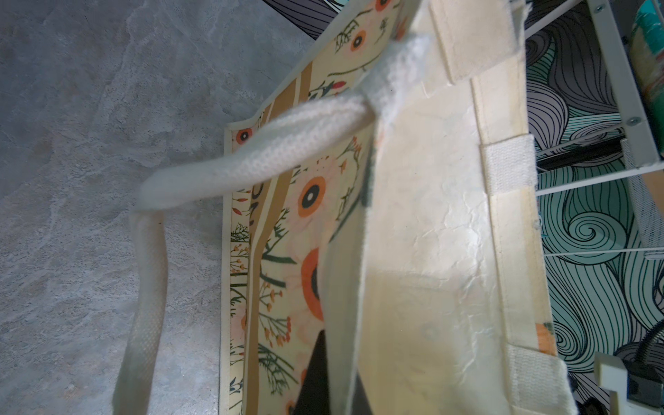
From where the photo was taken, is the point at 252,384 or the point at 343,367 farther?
the point at 252,384

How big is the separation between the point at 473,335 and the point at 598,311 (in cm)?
71.3

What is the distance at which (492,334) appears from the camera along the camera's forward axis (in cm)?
19.3

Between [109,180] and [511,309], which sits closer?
[511,309]

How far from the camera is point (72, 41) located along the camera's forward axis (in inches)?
10.43

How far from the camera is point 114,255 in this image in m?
0.252

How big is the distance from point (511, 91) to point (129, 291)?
386 mm

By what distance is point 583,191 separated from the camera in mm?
673

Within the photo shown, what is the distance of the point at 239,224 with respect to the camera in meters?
0.311

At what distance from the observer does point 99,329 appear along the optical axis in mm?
236

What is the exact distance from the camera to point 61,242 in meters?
0.232

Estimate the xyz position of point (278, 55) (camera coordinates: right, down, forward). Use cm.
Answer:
(-8.8, -26.3, 41.7)

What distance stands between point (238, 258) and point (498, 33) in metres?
0.318

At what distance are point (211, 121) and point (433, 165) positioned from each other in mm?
302

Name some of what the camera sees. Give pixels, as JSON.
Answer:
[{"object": "white rope handle", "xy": [251, 154]}]

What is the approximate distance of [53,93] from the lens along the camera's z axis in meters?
0.249

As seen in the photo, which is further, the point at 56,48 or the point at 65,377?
the point at 56,48

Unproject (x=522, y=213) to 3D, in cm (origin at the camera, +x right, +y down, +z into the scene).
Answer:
(16.0, 0.0, 19.1)
